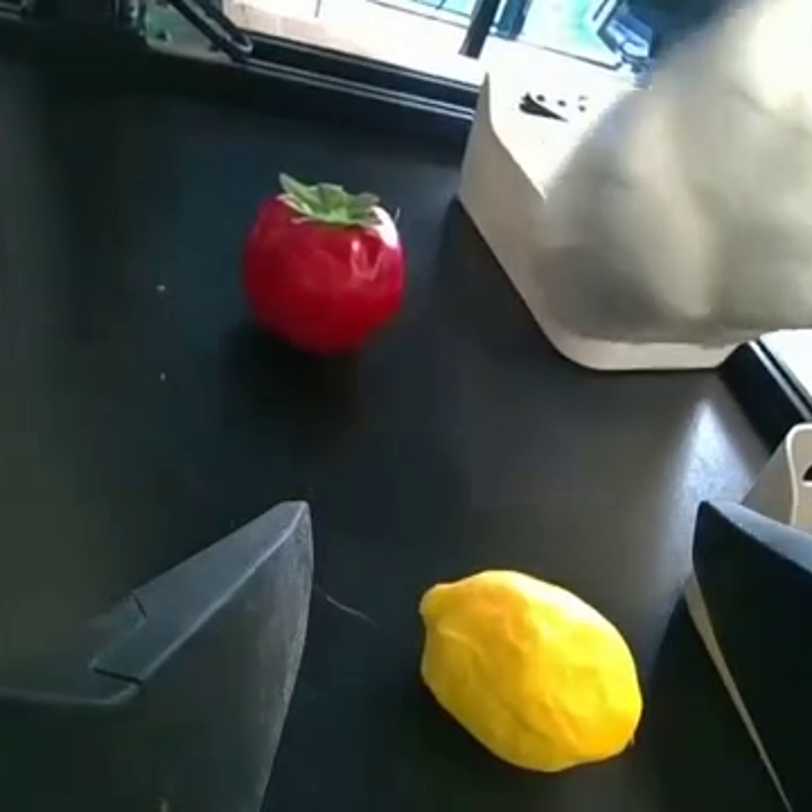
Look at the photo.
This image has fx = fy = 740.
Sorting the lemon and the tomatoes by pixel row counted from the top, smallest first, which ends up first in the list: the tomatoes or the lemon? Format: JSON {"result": "the tomatoes"}
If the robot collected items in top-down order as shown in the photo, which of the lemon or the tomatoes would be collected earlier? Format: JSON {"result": "the tomatoes"}
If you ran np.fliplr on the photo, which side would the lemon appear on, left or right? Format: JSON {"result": "left"}
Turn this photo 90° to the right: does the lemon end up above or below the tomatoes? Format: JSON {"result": "below"}
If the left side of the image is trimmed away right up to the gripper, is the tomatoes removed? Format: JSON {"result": "yes"}
